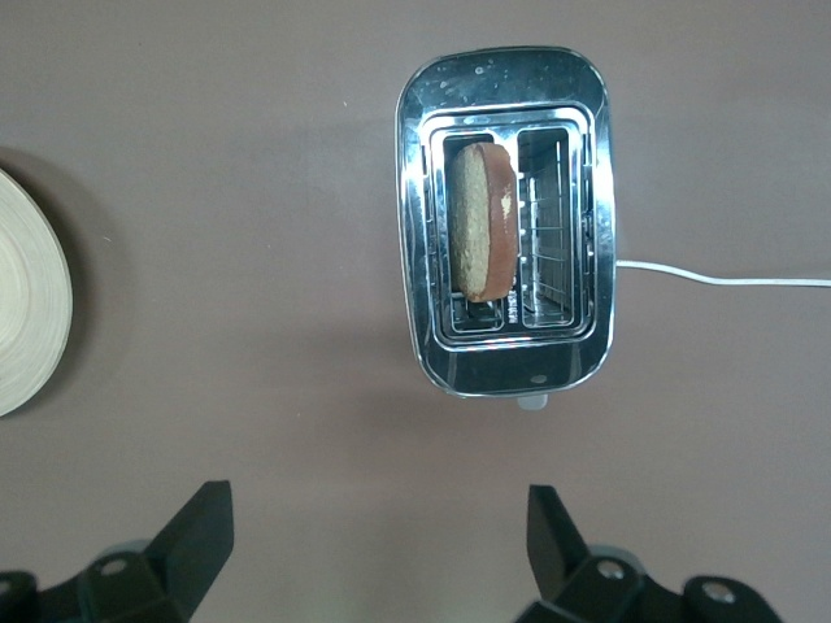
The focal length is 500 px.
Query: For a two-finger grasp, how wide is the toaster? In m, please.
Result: 0.152 metres.
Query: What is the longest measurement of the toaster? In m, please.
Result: 0.247 metres.
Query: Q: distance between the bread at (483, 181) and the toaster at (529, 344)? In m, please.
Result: 0.126 metres.
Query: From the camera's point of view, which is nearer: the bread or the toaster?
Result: The bread.
